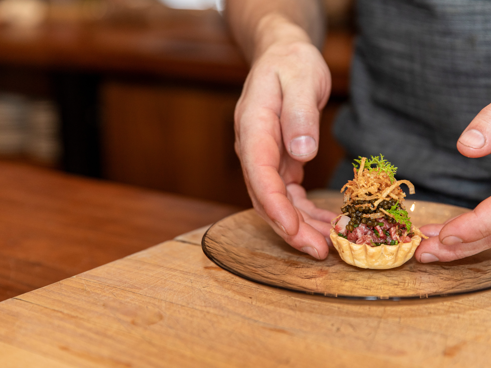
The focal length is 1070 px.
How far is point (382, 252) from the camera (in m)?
0.615
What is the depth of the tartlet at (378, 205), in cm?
63.3
